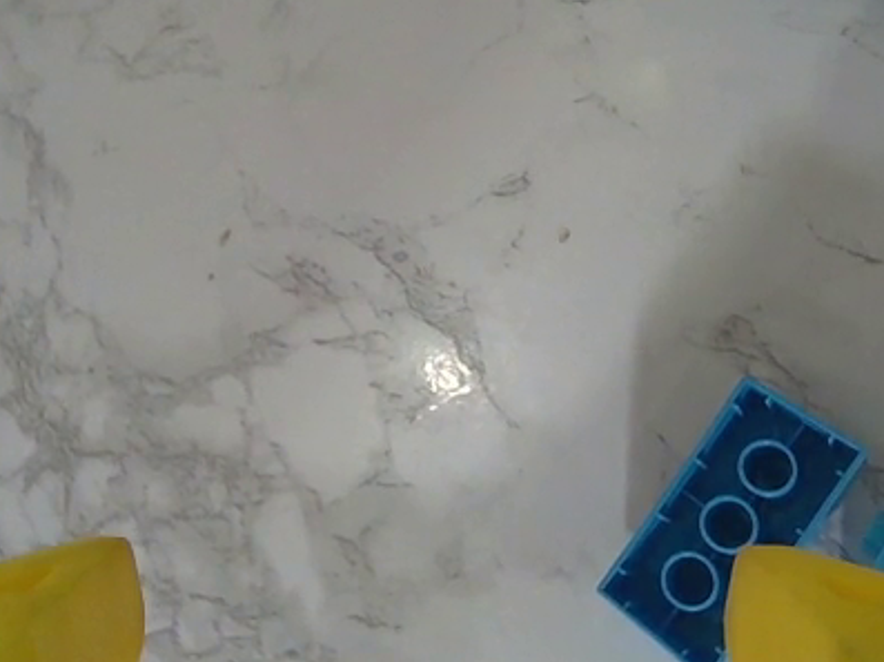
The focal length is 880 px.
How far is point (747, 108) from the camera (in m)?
0.261
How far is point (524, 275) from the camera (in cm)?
27.4
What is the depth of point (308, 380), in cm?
29.6
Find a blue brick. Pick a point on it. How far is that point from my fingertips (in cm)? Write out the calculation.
Where the fingertips would meet: at (435, 588), depth ≈ 9.3 cm
Blue brick: at (769, 471), depth ≈ 20.6 cm
Ahead = object depth - fingertip depth = 20.6 - 9.3 = 11.3 cm
Right of the fingertips ≈ 8.0 cm
Down from the fingertips ≈ 1.6 cm
Straight-line distance = √(ahead² + right² + down²) = √(11.3² + 8.0² + 1.6²) = 13.9 cm
